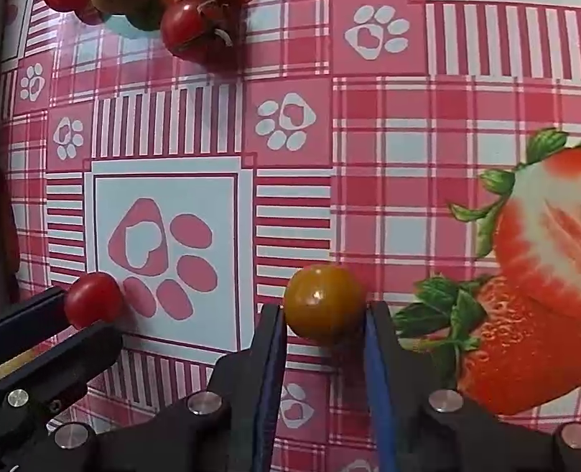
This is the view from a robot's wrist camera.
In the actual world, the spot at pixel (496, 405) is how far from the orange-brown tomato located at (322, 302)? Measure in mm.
67 mm
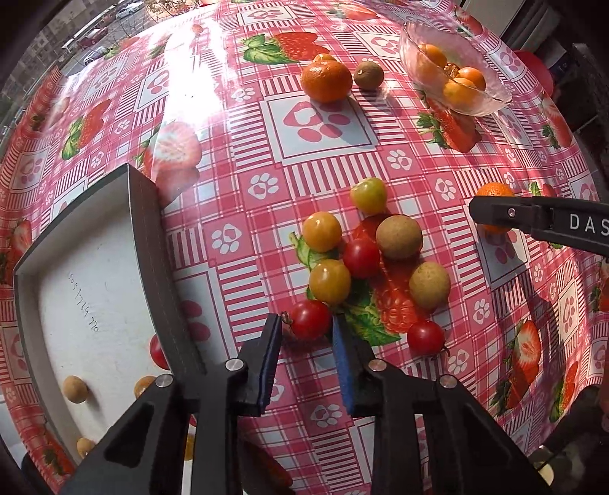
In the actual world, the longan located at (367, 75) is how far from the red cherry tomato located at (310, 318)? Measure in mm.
183 mm
